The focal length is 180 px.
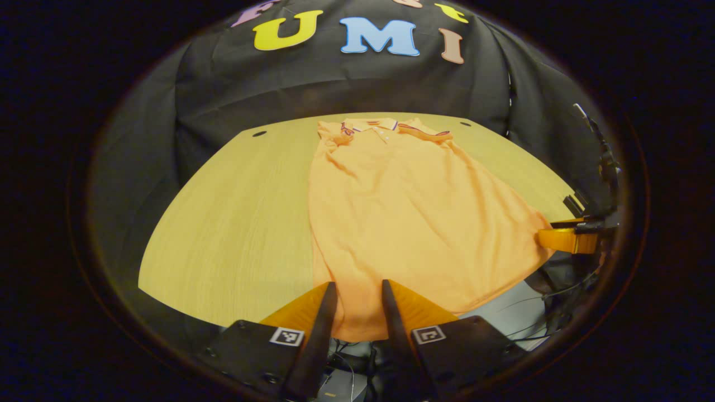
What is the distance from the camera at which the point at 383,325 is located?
135 millimetres

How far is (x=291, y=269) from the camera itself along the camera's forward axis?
0.183 meters

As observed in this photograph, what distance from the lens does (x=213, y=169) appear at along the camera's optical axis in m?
0.382

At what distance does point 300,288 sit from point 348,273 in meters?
0.052

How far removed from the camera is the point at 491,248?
195 millimetres

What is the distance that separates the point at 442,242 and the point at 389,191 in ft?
0.376

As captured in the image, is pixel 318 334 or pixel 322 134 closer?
pixel 318 334

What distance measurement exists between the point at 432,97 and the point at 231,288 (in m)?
1.067

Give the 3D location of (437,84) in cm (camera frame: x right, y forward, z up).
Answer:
(36.6, 66.4, 73.6)

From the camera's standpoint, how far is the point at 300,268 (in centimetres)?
18.5

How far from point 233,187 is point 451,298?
415 mm

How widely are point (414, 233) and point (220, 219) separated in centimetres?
29.6

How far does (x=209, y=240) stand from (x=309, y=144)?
34.9cm

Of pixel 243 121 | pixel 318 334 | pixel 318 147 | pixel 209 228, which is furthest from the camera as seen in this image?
pixel 243 121

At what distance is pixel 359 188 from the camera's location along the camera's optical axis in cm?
28.1

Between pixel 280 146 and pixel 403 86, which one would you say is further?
pixel 403 86

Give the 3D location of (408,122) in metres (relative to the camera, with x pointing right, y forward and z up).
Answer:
(0.151, 0.560, 0.349)

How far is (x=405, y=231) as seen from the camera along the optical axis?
217 millimetres

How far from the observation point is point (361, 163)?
0.338 m

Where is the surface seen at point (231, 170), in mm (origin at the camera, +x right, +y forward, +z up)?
(-325, 363, 117)

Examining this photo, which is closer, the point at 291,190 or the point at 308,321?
the point at 308,321

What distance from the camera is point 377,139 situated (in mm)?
441

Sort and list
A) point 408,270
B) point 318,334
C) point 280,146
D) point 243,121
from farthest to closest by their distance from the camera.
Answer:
1. point 243,121
2. point 280,146
3. point 408,270
4. point 318,334
